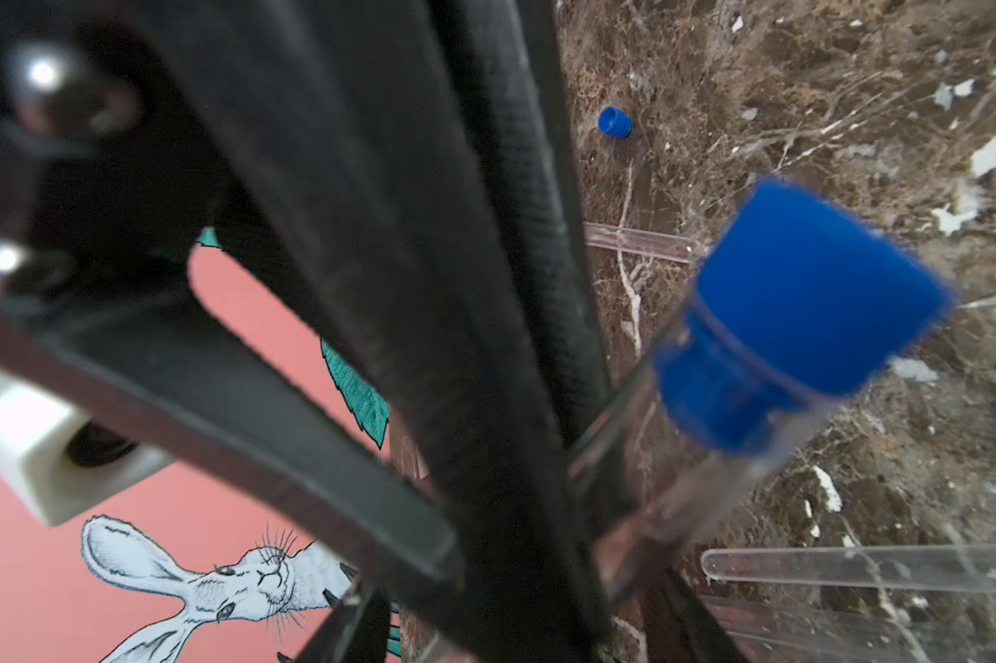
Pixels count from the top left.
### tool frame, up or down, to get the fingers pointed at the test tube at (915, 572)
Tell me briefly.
It's down.

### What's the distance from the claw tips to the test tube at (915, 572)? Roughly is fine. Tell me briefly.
It's 195 millimeters.

